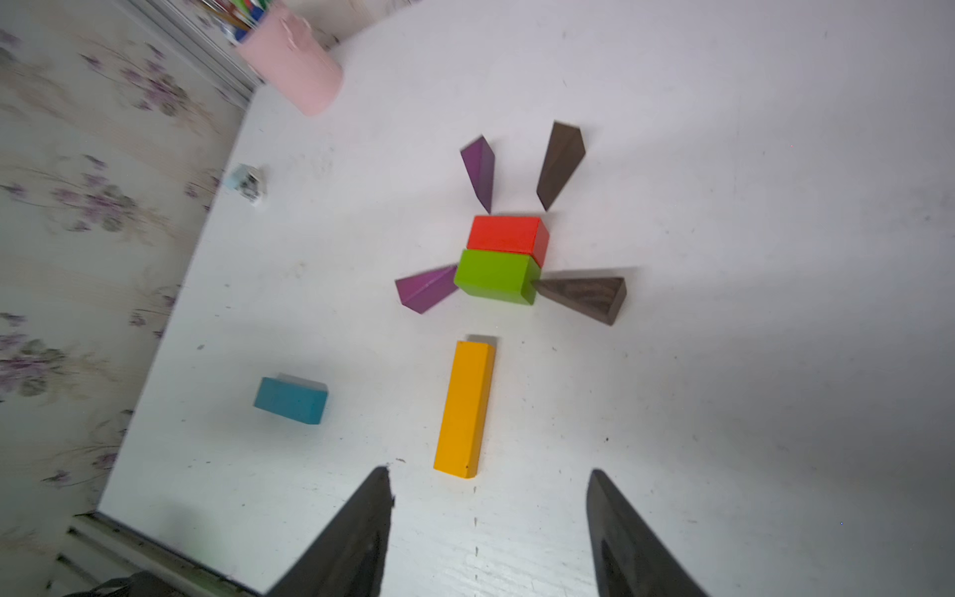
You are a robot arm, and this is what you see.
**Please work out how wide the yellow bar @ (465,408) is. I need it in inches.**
Probably around 1.3 inches.

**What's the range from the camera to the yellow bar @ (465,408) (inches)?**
It's 9.9 inches away.

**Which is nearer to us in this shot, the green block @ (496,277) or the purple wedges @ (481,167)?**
The green block, I think.

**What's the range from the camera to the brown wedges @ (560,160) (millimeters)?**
About 277 millimeters.

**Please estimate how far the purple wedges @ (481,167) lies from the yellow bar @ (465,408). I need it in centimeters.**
It comes to 19.7 centimeters.

